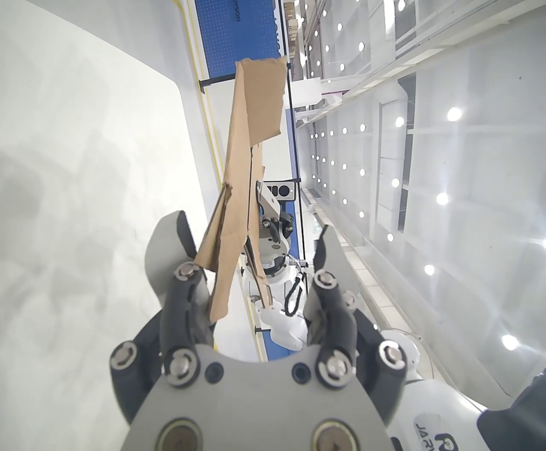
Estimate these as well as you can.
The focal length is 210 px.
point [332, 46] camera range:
578.6 cm
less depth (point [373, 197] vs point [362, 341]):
point [362, 341]
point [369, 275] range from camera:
581.2 cm
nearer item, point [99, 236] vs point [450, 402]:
point [99, 236]
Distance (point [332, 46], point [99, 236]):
812.5 cm
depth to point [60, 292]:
20.4 cm
